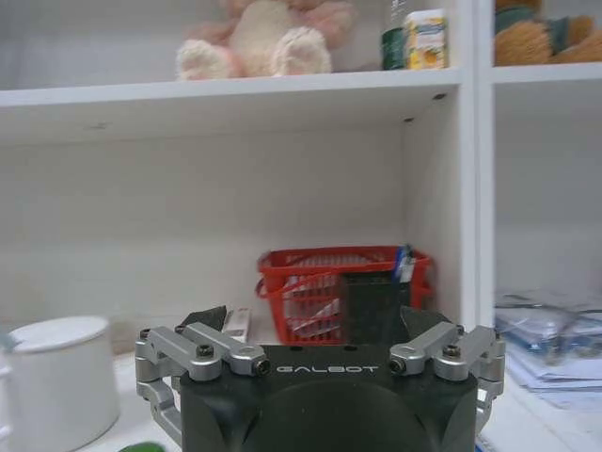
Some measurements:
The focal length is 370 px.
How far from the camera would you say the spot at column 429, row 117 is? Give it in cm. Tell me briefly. The distance between the lens and the spot at column 429, row 117 is 50.9 centimeters.
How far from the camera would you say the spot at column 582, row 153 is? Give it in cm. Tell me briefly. The distance between the lens and the spot at column 582, row 153 is 64.0 centimeters.
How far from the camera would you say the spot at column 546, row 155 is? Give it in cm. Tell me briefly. The distance between the lens and the spot at column 546, row 155 is 64.1 centimeters.
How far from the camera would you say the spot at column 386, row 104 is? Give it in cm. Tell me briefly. The distance between the lens and the spot at column 386, row 104 is 48.5 centimeters.
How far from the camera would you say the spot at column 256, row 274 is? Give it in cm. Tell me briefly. The distance between the lens and the spot at column 256, row 274 is 66.6 centimeters.
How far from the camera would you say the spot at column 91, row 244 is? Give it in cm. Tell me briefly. The distance between the lens and the spot at column 91, row 244 is 66.4 centimeters.
